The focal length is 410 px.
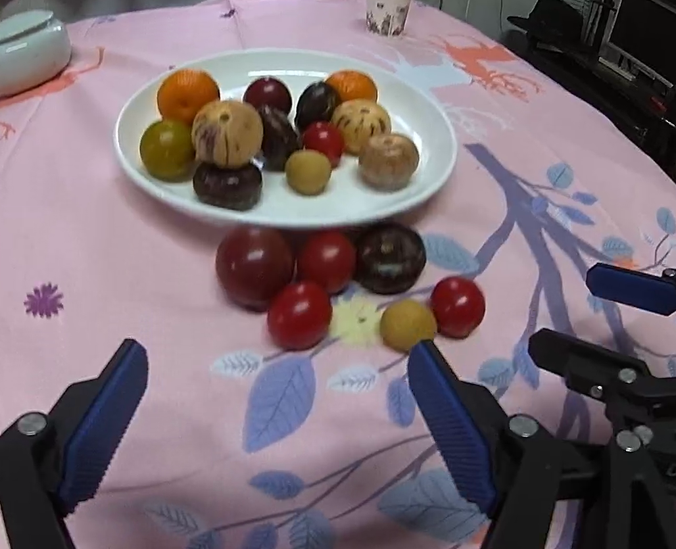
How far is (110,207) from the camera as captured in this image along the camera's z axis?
23.5 centimetres

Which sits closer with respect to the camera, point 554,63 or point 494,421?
point 494,421

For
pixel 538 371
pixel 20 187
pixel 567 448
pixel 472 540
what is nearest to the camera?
pixel 567 448

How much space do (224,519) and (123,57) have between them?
19.46 inches

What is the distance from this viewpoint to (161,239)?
22.4 cm

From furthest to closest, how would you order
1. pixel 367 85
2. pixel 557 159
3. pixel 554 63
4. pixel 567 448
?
pixel 554 63
pixel 557 159
pixel 367 85
pixel 567 448

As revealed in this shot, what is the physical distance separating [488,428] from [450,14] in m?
1.421

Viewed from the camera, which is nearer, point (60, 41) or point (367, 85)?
point (367, 85)

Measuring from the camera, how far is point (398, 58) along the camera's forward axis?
0.456 meters

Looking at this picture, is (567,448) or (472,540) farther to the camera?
(472,540)

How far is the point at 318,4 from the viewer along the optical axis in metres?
0.585

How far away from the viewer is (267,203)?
24.8 cm

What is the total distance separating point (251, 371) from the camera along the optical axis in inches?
7.17

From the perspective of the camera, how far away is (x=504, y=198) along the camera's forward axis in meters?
0.296

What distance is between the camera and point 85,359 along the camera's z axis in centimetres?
16.7

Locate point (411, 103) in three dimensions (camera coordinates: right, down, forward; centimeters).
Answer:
(6.8, -14.7, 32.9)

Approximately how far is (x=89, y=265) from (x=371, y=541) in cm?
20.6

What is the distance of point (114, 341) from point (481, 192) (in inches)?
10.66

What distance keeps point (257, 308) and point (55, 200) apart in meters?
0.172

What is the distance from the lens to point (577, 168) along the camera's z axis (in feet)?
1.110

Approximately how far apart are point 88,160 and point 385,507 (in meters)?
0.306

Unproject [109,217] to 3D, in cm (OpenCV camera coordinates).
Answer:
(-14.6, -3.5, 22.8)

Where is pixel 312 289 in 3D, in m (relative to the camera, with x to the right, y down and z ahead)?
(-0.012, 0.007, 0.187)
